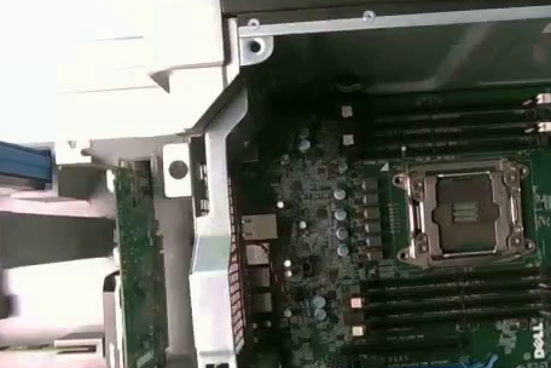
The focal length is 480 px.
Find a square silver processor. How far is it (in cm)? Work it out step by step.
Position in the image: (465, 219)
Edge pixels: (409, 218), (521, 208)
Apparent size = √((521 - 409)² + (218 - 208)²) = 112 px
Physical size ≈ 8.4 cm
Depth = focal length × physical size / apparent size = 480 × 8.4 / 112 = 36.0 cm
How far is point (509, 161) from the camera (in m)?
0.35
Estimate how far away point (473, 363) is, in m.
0.35
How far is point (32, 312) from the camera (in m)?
0.36
